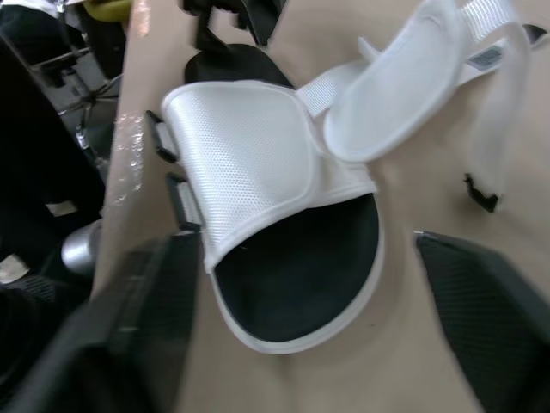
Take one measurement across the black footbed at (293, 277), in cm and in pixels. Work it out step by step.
True size ~ 7.8 cm
Edge pixels: (227, 308), (378, 238)
Size in the image = sqrt((378 - 227)**2 + (308 - 238)**2) = 166 px
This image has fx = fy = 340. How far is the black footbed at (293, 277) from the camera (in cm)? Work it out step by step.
Depth = focal length * true size / size in the image = 340 * 7.8 / 166 = 16.0 cm
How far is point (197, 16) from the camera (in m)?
0.220
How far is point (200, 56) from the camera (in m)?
0.250
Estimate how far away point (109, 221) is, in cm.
21.6
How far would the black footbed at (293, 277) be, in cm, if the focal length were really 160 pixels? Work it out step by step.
Depth = focal length * true size / size in the image = 160 * 7.8 / 166 = 7.5 cm
